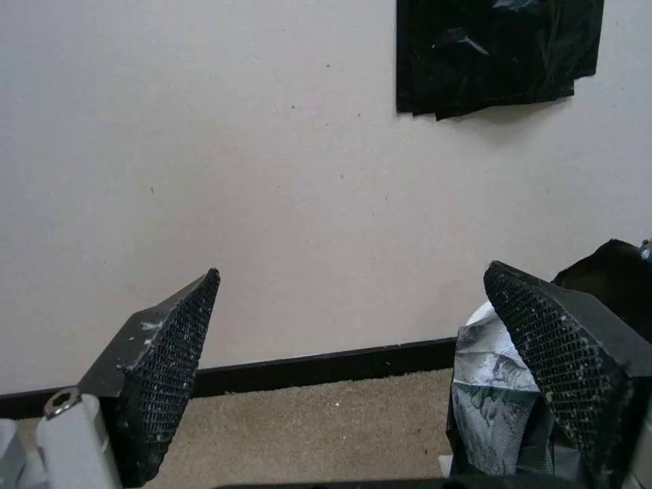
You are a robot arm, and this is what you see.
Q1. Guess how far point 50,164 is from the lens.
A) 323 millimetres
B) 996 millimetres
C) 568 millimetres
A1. C

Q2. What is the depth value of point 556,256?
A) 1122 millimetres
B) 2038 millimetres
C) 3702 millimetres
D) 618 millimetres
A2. D

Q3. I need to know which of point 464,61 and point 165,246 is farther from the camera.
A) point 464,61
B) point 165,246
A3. B

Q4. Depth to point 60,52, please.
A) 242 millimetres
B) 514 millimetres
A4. B

